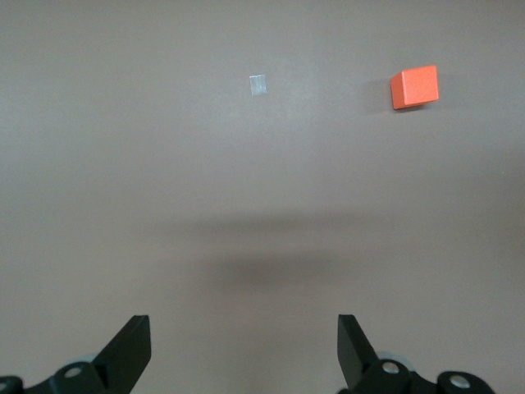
Question: Which direction and how far sideways to align the fingertips with the block at (414,88) (centimeters)? Round it.
Answer: Right by 22 centimeters

Question: how far ahead along the gripper direction is the block at (414,88)
Answer in centimeters. Round it.
Answer: About 31 centimeters

Question: How far above or below the gripper's pointing line is the block at (414,88) in the wrist camera image (centimeters)? Round it.
Answer: Up by 20 centimeters

